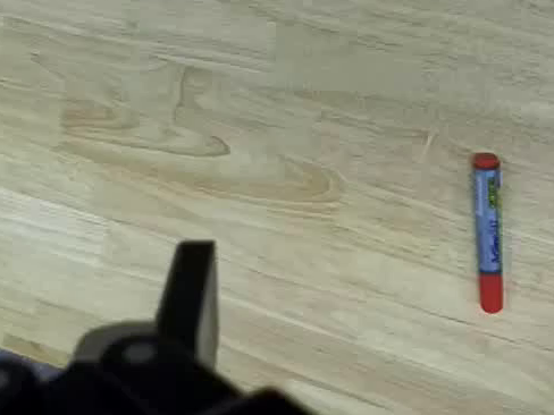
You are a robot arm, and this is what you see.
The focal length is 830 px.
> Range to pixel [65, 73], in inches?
Depth: 26.3 in.
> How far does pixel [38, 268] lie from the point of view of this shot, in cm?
It's roughly 75.7 cm from the lens.
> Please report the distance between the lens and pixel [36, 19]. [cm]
Pixel [36, 19] sits about 65.5 cm away.
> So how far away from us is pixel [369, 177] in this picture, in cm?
It's about 64.2 cm away.
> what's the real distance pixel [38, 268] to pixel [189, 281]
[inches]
~25.6 in
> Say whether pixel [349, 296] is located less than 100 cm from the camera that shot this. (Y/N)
Y.
